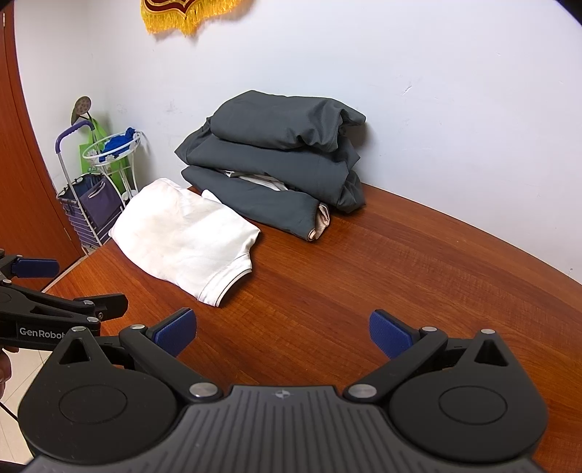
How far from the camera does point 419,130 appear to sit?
476mm

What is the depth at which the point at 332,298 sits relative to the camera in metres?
0.394

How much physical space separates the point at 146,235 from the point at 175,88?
26.98 inches

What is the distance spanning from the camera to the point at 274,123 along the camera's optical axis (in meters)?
0.468

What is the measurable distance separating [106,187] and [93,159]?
23.7cm

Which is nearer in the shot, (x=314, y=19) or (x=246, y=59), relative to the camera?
(x=314, y=19)

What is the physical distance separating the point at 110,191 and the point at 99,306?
1.488 m

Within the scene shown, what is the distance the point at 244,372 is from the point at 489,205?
1.885 feet

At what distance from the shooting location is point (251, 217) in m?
0.522

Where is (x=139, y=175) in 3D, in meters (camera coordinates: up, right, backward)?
(0.436, -0.872, -1.437)

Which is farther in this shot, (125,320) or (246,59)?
(246,59)

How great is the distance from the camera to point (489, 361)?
66 millimetres

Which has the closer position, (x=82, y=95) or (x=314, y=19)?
(x=314, y=19)

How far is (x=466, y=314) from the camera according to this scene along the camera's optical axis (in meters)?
0.350

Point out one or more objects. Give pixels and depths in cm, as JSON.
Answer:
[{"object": "white garment", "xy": [182, 237], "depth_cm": 46.0}]

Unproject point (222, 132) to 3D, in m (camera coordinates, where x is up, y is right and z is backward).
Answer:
(0.249, -0.133, -0.543)

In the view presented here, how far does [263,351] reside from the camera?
331mm

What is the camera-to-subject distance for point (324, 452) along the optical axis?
3.8 cm
